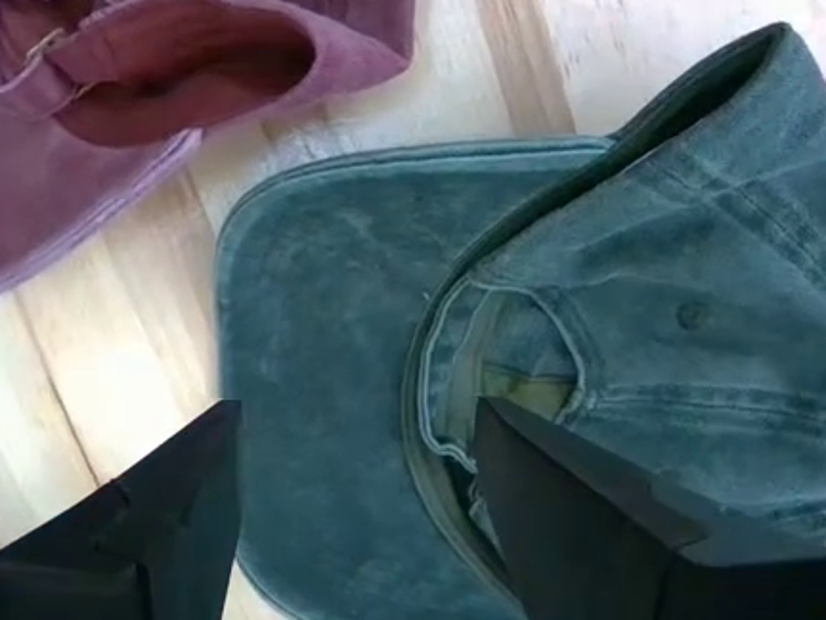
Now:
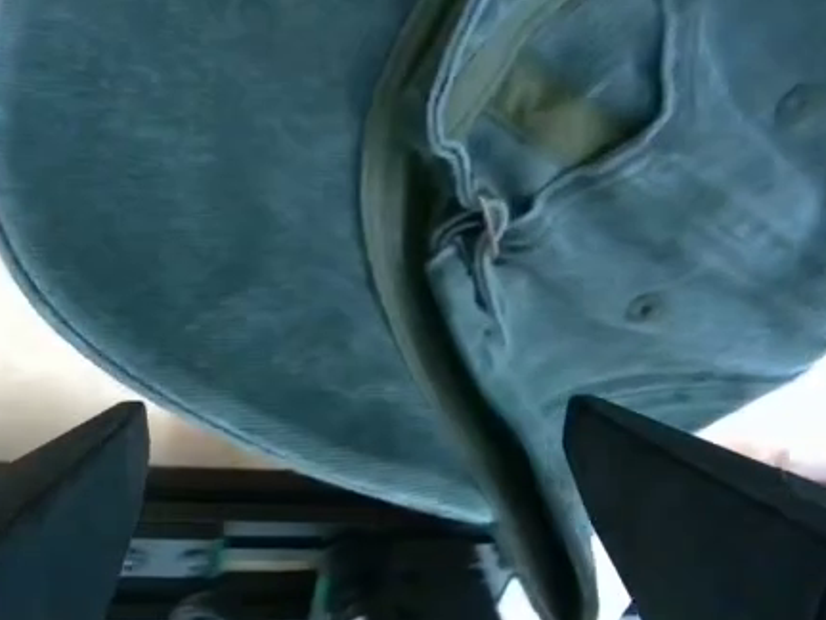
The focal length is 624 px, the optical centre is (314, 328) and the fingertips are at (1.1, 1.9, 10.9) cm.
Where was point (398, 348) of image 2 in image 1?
[472, 570]
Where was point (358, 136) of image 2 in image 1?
[403, 455]
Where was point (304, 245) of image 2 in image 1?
[394, 525]
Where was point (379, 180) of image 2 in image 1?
[426, 473]
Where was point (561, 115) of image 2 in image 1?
[525, 390]
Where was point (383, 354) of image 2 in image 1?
[463, 577]
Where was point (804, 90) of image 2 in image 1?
[689, 307]
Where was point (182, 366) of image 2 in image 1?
[343, 616]
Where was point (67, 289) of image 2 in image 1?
[278, 589]
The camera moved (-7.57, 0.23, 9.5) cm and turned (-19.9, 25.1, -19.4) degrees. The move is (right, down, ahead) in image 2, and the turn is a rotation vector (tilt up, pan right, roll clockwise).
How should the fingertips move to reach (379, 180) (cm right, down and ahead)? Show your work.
Same point in image 1: (426, 473)
Lens distortion: small
Without the rotation = (426, 473) rotated by (19.9, -25.1, 19.4) degrees = (133, 236)
Shift in x = 133 − 379 = -246 px
Pixels from centre = 133 − 314 = -181 px
Depth = (focal length × move right − pixels from centre × move ahead) ÷ shift = (624 × (-7.57) − (-181) × 9.5) ÷ (-246) = (-4723.68 − (-1719.5)) ÷ (-246) = -3004.18 ÷ (-246) = 12.2 cm
Right of the camera = (x − centre x) × depth ÷ focal length = (379 − 314) × 12.2 ÷ 624 = 1.3 cm
Down from the camera = (y − centre y) × depth ÷ focal length = (180 − 328) × 12.2 ÷ 624 = -2.9 cm
From the fingertips = (right, down, depth) − fingertips = (1.3, -2.9, 12.2) − (1.1, 1.9, 10.9) = (0.2, -4.8, 1.3) cm
Between the fingers? no
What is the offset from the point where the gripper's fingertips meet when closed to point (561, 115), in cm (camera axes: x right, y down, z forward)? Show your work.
Same point in image 1: (525, 390)
Lens distortion: small
Without the rotation = (525, 390) rotated by (19.9, -25.1, 19.4) degrees = (253, 192)
Shift in x = 253 − 561 = -308 px
Pixels from centre = 253 − 314 = -61 px
Depth = (focal length × move right − pixels from centre × move ahead) ÷ shift = (624 × (-7.57) − (-61) × 9.5) ÷ (-308) = (-4723.68 − (-579.5)) ÷ (-308) = -4144.18 ÷ (-308) = 13.5 cm
Right of the camera = (x − centre x) × depth ÷ focal length = (561 − 314) × 13.5 ÷ 624 = 5.3 cm
Down from the camera = (y − centre y) × depth ÷ focal length = (115 − 328) × 13.5 ÷ 624 = -4.6 cm
From the fingertips = (right, down, depth) − fingertips = (5.3, -4.6, 13.5) − (1.1, 1.9, 10.9) = (4.2, -6.5, 2.6) cm
Between the fingers? no
